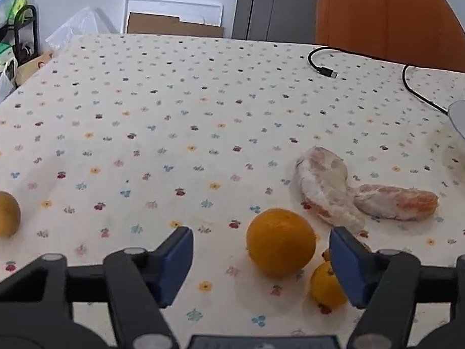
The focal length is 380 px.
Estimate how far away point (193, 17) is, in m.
1.689
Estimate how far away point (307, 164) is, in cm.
27.8
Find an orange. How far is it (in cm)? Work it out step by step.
Pixel: (280, 237)
Edges: (261, 213), (299, 270)
Size in the image = sqrt((299 - 261)^2 + (270 - 213)^2) = 69 px
True size: about 3.8 cm
Depth = focal length * true size / size in the image = 380 * 3.8 / 69 = 20.9 cm
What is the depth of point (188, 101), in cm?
37.9
